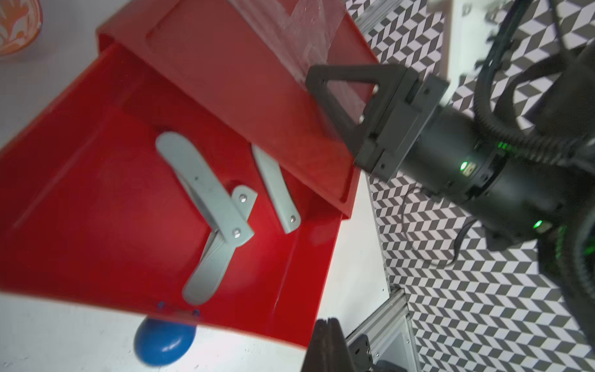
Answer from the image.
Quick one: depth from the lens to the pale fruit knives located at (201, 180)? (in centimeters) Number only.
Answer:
17.6
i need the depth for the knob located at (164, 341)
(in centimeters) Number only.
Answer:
12.6
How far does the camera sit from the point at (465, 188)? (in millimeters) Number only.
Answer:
140
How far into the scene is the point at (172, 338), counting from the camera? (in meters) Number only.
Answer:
0.129
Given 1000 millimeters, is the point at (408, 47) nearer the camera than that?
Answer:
yes
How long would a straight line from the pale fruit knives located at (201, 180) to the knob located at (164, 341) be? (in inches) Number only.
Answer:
3.9
